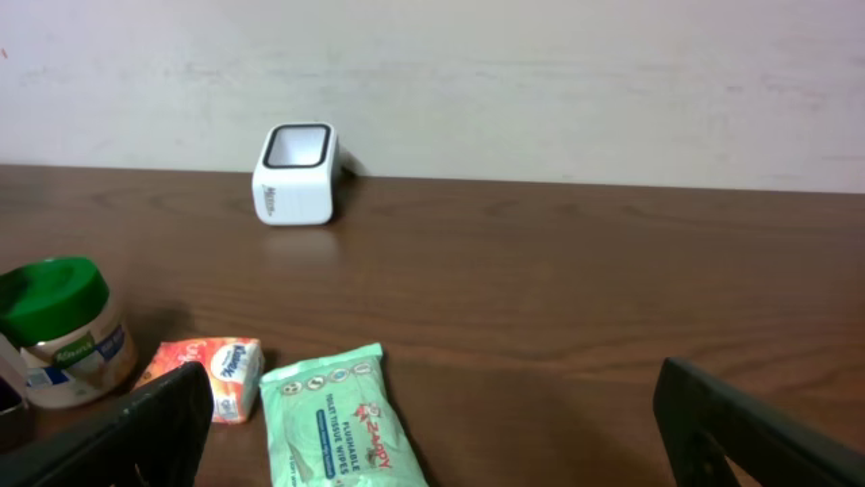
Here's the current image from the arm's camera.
If you subtract the horizontal image position of the green-lidded jar from that of the white barcode scanner, measured from the left edge, is the result positive?
(A) no (B) yes
Answer: B
Suppose someone mistakenly exchanged the positions of the green-lidded jar and the white barcode scanner. Would the white barcode scanner end up on the right or left of the green-lidded jar from this camera's view?
(A) right (B) left
Answer: B
Moving the green-lidded jar and the white barcode scanner only sideways so that one eclipses the other as seen from the camera, which does the eclipsing, the green-lidded jar or the white barcode scanner?
(A) the white barcode scanner (B) the green-lidded jar
Answer: B
